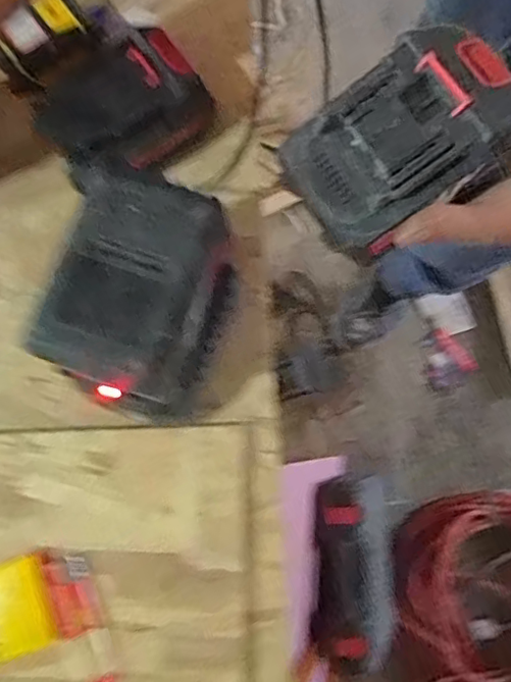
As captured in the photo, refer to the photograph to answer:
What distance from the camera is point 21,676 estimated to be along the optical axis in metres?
0.377

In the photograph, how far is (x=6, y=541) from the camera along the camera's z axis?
38.6 cm

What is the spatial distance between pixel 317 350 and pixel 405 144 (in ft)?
3.071

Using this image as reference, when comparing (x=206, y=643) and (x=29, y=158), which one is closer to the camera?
(x=206, y=643)

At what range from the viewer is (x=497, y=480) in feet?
3.953

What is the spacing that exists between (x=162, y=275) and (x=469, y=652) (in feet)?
3.754

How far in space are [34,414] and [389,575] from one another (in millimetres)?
874

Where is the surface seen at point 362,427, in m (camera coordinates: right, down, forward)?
(0.217, 0.174, 1.196)

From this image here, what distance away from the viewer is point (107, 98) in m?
0.387

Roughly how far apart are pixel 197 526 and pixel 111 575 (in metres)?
0.063

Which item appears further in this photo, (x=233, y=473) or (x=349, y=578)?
(x=349, y=578)

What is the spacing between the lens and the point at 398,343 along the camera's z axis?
1243mm

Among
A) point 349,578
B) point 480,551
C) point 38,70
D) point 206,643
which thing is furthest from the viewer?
point 480,551

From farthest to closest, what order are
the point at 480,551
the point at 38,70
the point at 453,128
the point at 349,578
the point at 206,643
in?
the point at 480,551, the point at 349,578, the point at 38,70, the point at 206,643, the point at 453,128

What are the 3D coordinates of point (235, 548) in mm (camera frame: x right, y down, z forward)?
(-14, 137, 389)

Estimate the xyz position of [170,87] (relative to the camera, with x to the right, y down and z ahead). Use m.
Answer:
(-0.058, -0.174, 0.382)

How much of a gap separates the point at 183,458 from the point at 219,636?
11.4cm

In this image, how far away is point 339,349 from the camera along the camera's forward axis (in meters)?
1.205

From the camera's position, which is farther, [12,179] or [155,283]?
[12,179]

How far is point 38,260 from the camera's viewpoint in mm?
433

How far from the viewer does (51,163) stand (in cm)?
44.6

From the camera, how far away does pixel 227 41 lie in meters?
0.462

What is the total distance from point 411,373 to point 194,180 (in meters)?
0.914
